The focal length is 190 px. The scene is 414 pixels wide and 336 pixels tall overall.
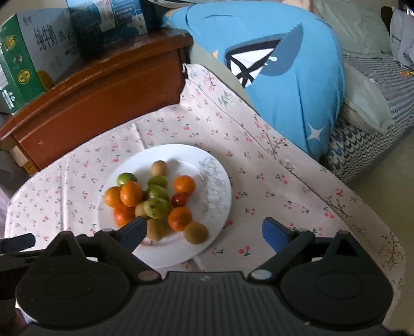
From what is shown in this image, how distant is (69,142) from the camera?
368mm

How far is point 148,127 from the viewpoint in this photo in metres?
0.39

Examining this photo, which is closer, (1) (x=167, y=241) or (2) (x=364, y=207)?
(2) (x=364, y=207)

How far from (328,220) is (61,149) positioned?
0.54m

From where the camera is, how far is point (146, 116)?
40.9cm

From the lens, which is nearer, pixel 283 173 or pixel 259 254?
pixel 259 254

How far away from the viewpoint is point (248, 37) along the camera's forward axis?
178mm

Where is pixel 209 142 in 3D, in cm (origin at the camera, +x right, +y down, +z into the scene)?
(0.9, -5.6, 34.4)

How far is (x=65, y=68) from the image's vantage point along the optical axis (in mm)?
337

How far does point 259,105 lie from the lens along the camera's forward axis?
0.22 meters

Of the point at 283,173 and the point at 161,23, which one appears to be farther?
the point at 161,23

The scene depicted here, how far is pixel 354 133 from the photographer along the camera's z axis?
10.75 inches

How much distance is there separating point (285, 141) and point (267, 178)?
7.3cm

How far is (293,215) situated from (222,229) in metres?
0.10

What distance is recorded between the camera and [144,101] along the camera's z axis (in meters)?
0.39

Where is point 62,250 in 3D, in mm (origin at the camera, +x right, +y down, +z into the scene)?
(-64, 35, 64)

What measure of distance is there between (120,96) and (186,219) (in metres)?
0.30
